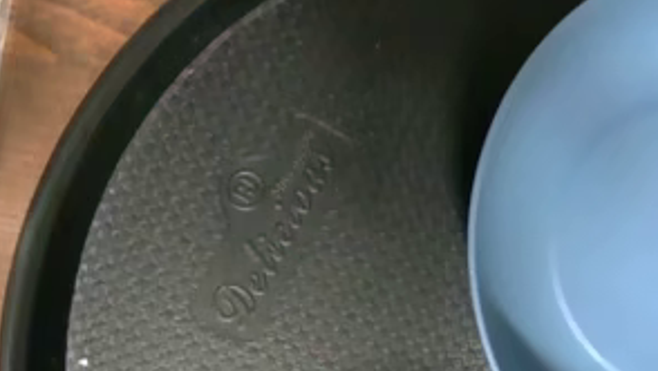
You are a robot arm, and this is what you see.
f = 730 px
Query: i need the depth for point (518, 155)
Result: About 0.255 meters
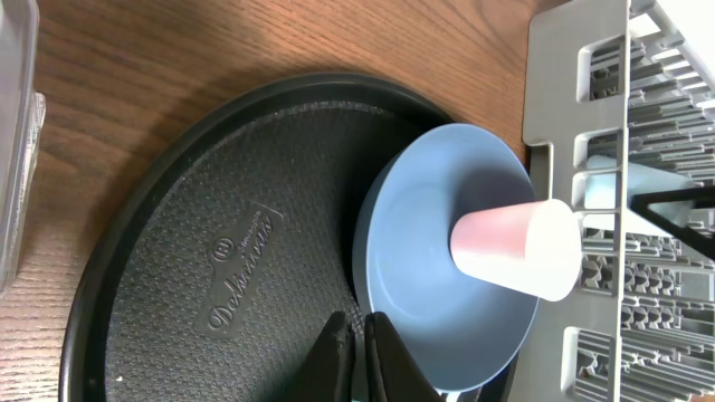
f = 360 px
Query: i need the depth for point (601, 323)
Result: About 0.317 meters
